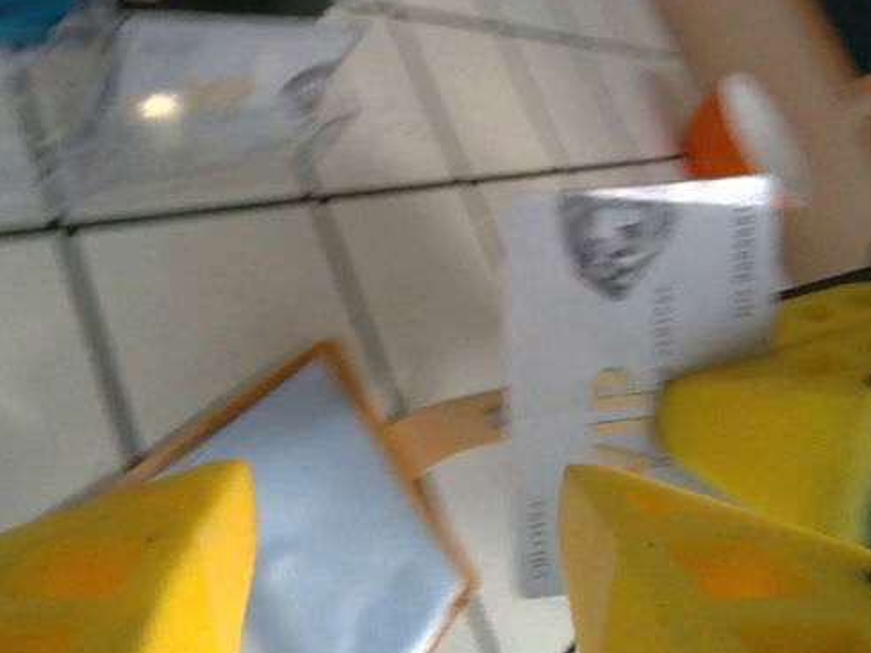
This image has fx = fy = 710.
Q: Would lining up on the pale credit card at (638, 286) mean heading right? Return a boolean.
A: True
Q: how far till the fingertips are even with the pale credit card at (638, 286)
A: It's 5.0 cm.
